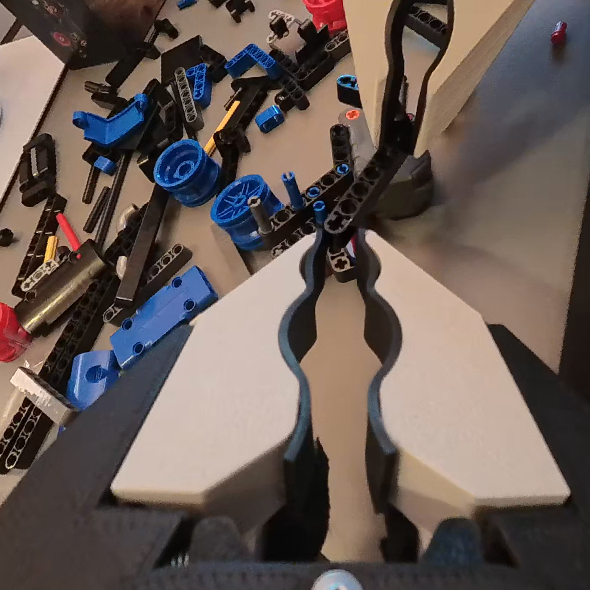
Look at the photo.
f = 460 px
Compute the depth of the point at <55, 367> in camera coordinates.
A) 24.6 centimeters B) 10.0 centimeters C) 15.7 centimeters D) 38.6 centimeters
A) 24.6 centimeters
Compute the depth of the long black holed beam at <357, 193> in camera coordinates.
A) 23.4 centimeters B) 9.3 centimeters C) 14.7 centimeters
C) 14.7 centimeters
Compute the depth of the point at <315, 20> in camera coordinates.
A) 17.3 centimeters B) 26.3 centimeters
B) 26.3 centimeters
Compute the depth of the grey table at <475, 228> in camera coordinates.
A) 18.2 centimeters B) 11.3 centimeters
A) 18.2 centimeters
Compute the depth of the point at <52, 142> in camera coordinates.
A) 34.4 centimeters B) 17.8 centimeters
A) 34.4 centimeters
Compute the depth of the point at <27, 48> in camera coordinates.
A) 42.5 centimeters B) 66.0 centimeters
A) 42.5 centimeters
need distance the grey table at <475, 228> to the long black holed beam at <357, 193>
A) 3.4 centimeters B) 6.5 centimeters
B) 6.5 centimeters
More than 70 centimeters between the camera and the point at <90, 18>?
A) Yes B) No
B) No
